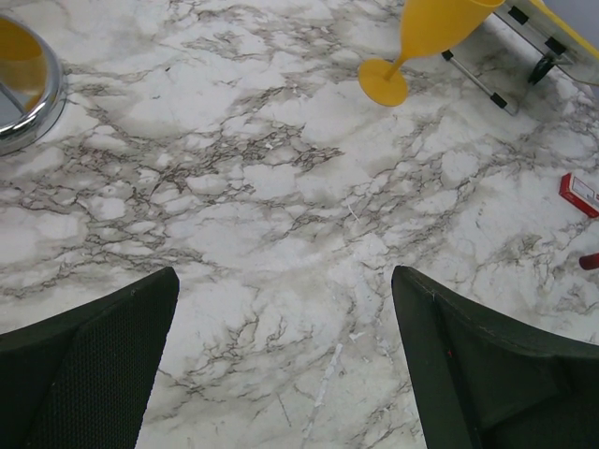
<question>What depth would a depth sensor at the camera report for point [366, 413]? Use a full sentence.</question>
<answer>Seen from the camera, point [366, 413] lies at a depth of 35.4 cm.</answer>
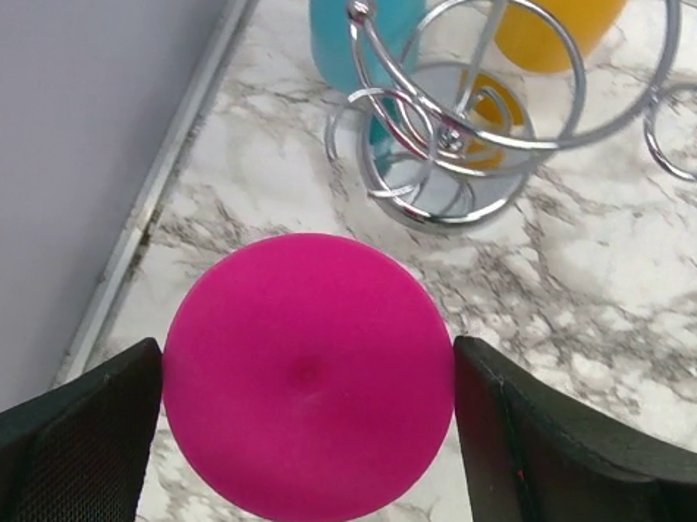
<question>What depth would a depth sensor at the camera report for point [194, 59]? Use a full sentence.</question>
<answer>Seen from the camera, point [194, 59] lies at a depth of 52.2 cm.</answer>
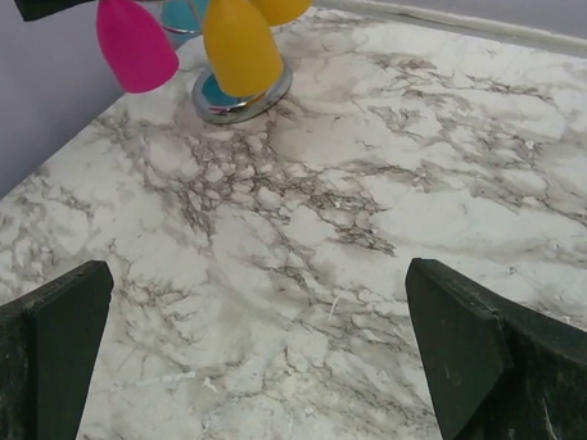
<question>What depth would a depth sensor at the camera report for point [538, 304]? Use a full sentence.</question>
<answer>Seen from the camera, point [538, 304] lies at a depth of 42.0 cm.</answer>
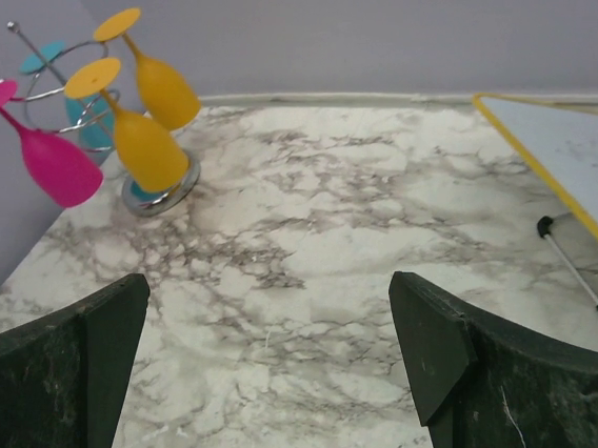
<question>What depth would a depth sensor at the camera report for point [553, 414]? Use a full sentence.</question>
<answer>Seen from the camera, point [553, 414] lies at a depth of 6.2 cm.</answer>
